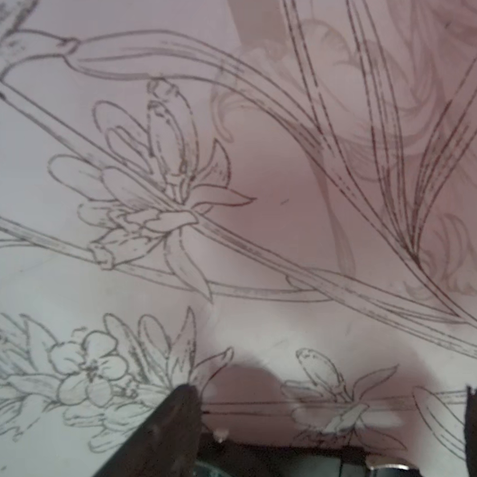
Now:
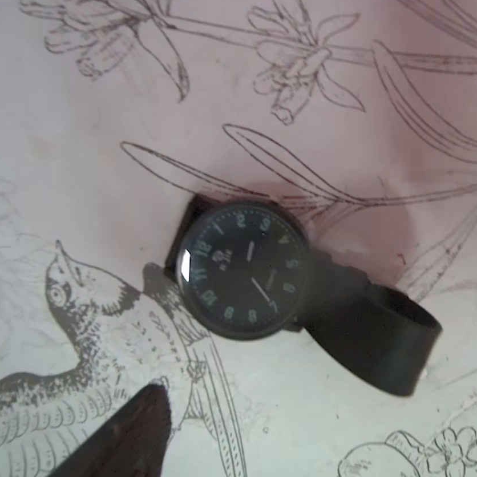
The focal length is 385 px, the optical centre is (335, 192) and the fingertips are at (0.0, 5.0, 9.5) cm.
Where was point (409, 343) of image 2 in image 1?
out of view
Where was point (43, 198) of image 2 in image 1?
out of view
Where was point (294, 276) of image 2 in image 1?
out of view
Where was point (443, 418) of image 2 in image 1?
out of view
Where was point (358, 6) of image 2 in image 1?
[396, 359]
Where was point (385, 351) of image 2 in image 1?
out of view
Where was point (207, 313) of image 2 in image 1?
out of view
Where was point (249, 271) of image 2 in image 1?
out of view
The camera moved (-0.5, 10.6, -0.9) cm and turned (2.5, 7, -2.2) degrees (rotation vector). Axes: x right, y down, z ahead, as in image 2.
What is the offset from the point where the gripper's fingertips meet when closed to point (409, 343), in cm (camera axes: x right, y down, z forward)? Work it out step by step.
Match in image 1: out of view, so can't triangulate
Depth ≈ 10.6 cm
Right of the camera ≈ 2.0 cm
Down from the camera ≈ 3.9 cm
Offset = (right, down, depth) − fingertips = (2.0, 3.9, 10.6) − (0.0, 5.0, 9.5) = (2.0, -1.1, 1.1) cm
Between the fingers? maybe
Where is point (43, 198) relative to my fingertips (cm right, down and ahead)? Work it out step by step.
Match in image 1: out of view, so can't triangulate
Depth ≈ 11.0 cm
Right of the camera = (x − centre x) × depth / focal length = (43 − 335) × 11.0 / 385 = -8.3 cm
Down from the camera = (y − centre y) × depth / focal length = (198 − 192) × 11.0 / 385 = 0.2 cm
Offset = (right, down, depth) − fingertips = (-8.3, 0.2, 11.0) − (0.0, 5.0, 9.5) = (-8.3, -4.8, 1.5) cm
Between the fingers? no
